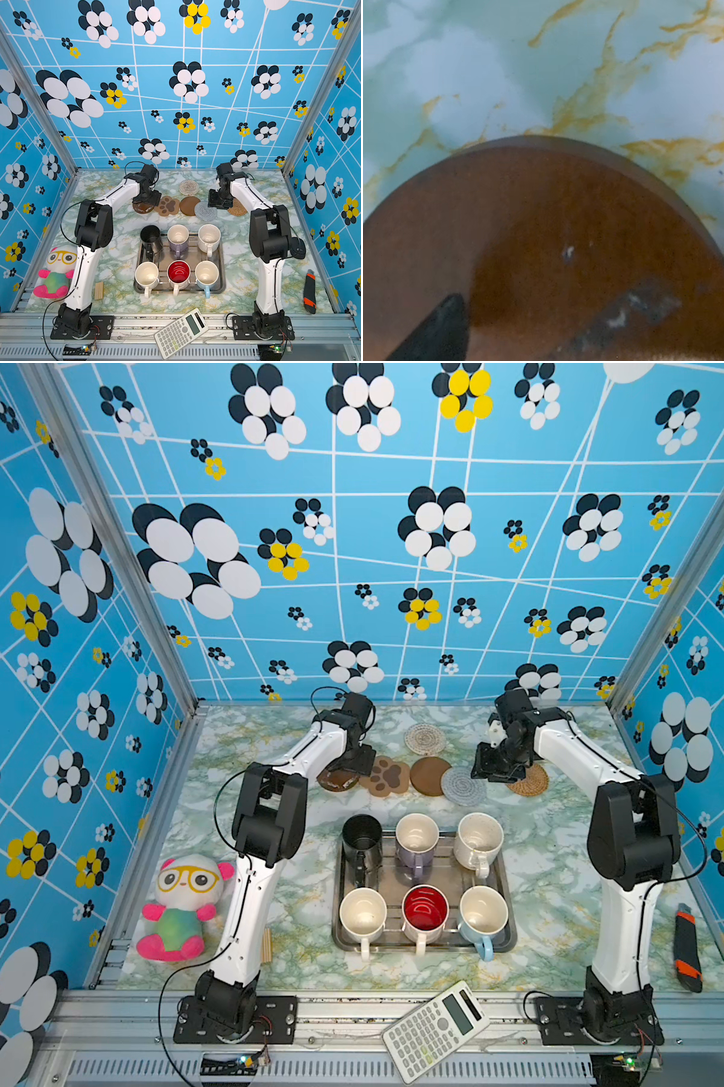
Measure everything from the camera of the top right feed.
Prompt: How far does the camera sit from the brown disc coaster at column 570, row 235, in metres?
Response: Approximately 0.102 metres

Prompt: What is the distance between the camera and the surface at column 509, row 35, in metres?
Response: Approximately 0.104 metres

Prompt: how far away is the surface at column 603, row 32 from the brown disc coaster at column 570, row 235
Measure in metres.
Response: Approximately 0.047 metres

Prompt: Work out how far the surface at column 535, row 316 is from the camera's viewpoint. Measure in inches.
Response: Approximately 4.3 inches

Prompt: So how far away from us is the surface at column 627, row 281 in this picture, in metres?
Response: Approximately 0.102 metres

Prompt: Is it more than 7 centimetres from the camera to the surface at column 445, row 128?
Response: Yes

